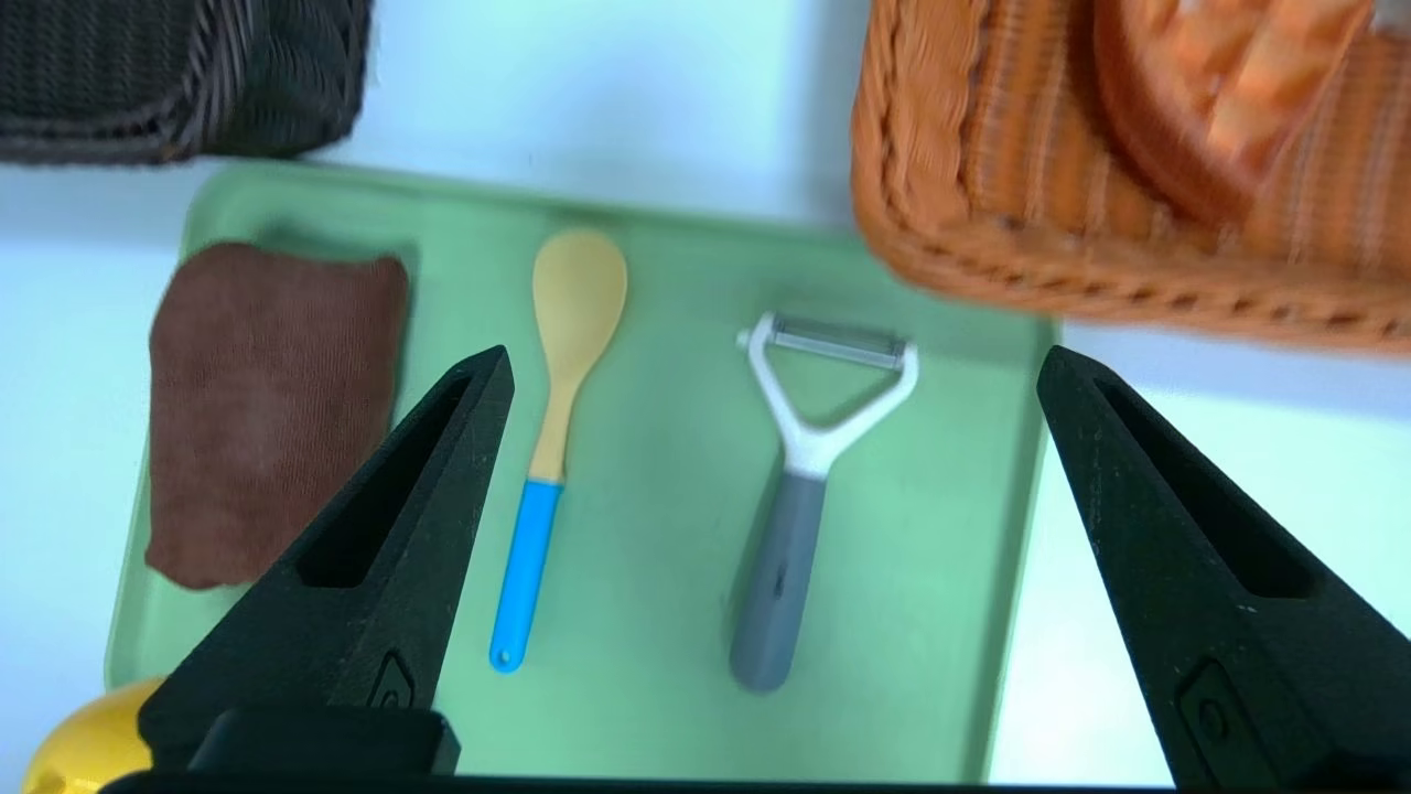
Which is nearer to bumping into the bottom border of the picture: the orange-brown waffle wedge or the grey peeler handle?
the grey peeler handle
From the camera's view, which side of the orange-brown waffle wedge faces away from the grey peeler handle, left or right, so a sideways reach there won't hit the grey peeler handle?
right
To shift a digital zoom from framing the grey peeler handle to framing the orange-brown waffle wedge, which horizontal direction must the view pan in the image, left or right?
right
